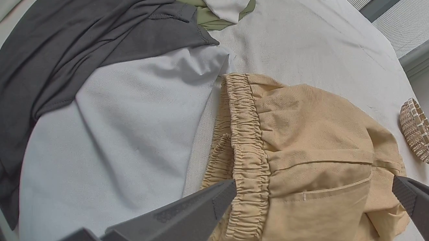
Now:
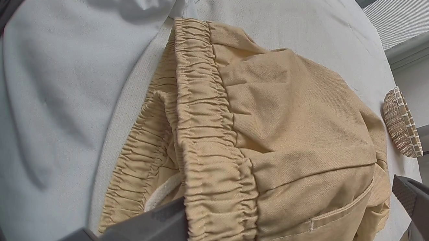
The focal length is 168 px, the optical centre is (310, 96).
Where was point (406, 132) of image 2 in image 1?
[422, 141]
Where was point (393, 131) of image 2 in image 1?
[411, 141]
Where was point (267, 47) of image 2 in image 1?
[289, 84]
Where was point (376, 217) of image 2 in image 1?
[393, 218]
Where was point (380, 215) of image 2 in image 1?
[397, 216]
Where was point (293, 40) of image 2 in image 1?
[311, 74]
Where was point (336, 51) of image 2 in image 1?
[349, 75]
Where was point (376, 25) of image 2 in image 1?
[387, 36]
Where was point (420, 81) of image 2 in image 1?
out of view
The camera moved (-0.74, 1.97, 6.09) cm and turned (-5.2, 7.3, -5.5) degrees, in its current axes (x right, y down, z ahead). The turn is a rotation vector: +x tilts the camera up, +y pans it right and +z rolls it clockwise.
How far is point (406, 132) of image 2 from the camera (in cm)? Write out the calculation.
Same point in image 1: (422, 141)
Lens distortion: too large to triangulate
Depth by eye ≈ 47.3 cm
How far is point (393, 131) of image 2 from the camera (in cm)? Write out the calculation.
Same point in image 1: (411, 141)
Lens distortion: too large to triangulate
Depth by eye ≈ 50.9 cm
